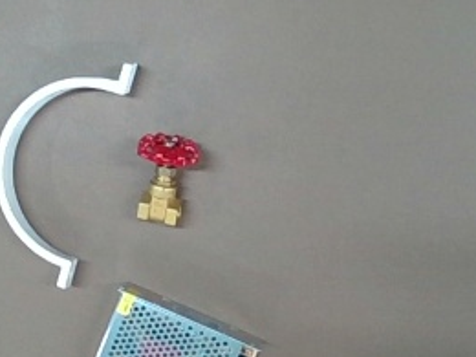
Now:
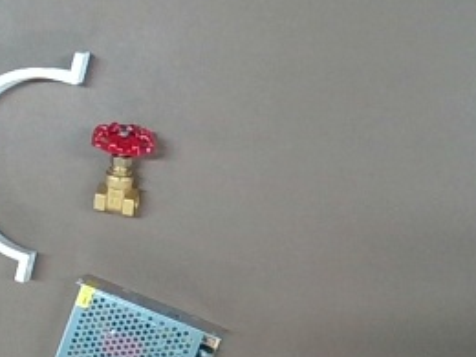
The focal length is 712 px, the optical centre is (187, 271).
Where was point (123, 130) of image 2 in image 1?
[169, 141]
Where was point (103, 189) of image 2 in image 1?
[147, 198]
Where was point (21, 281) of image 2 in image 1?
[62, 287]
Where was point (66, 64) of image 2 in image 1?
[114, 75]
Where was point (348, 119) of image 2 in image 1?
[393, 135]
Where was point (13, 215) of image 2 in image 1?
[56, 221]
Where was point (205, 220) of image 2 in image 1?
[247, 232]
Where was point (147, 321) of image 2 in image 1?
[187, 330]
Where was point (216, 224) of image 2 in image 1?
[258, 235]
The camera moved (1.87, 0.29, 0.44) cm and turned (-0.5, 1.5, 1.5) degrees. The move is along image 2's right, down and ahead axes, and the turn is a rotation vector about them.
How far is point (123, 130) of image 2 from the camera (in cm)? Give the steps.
Match in image 1: (169, 141)
Lens distortion: small
Without the rotation = (169, 141) rotated by (0.5, -1.5, -1.5) degrees = (147, 135)
Parallax in x = 147 − 123 = 24 px
Pixels from centre = 147 − 187 = -40 px
Depth = (focal length × move right − pixels from centre × move ahead) ÷ parallax = (712 × 1.87 − (-40) × 0.44) ÷ 24 = (1331.44 − (-17.6)) ÷ 24 = 1349.04 ÷ 24 = 56.2 cm
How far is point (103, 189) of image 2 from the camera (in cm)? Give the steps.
Match in image 1: (147, 198)
Lens distortion: small
Without the rotation = (147, 198) rotated by (0.5, -1.5, -1.5) degrees = (126, 193)
Parallax in x = 126 − 103 = 23 px
Pixels from centre = 126 − 187 = -61 px
Depth = (focal length × move right − pixels from centre × move ahead) ÷ parallax = (712 × 1.87 − (-61) × 0.44) ÷ 23 = (1331.44 − (-26.84)) ÷ 23 = 1358.28 ÷ 23 = 59.1 cm
